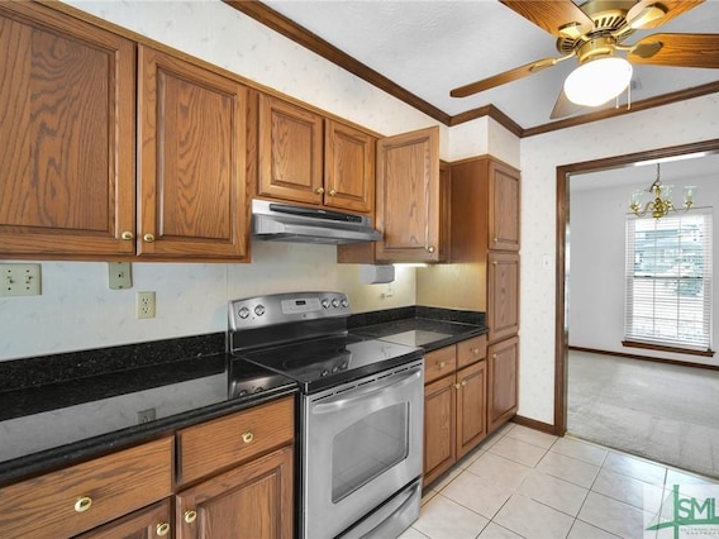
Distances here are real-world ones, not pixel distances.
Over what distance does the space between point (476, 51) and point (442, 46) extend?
0.20m

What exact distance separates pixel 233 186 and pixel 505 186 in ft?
7.07

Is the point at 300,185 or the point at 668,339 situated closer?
the point at 300,185

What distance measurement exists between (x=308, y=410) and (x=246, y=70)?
1.58 m

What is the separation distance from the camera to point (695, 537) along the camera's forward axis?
67.3 inches

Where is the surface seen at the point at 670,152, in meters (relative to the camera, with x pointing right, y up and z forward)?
(2.16, 0.81, 2.33)

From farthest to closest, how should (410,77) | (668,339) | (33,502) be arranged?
(668,339), (410,77), (33,502)

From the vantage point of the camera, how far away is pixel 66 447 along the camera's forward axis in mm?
846

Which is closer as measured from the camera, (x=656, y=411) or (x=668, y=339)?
(x=656, y=411)

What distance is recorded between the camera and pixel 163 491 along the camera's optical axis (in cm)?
101

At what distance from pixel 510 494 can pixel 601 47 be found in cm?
234

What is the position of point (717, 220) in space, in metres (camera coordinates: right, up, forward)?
(4.55, 0.62, 4.26)

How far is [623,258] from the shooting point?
16.4 ft

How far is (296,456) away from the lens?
135cm

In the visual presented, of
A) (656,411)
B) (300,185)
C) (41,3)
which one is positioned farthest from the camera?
(656,411)

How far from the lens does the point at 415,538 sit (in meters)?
1.74

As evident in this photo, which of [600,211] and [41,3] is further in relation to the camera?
[600,211]

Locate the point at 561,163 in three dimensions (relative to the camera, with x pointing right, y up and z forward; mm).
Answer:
(1660, 867, 2784)

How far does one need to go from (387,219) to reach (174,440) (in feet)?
4.94

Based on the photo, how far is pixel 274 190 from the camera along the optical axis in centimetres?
161

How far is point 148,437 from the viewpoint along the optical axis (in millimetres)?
977

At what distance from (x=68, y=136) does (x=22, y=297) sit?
605 mm

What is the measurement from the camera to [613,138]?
257 centimetres
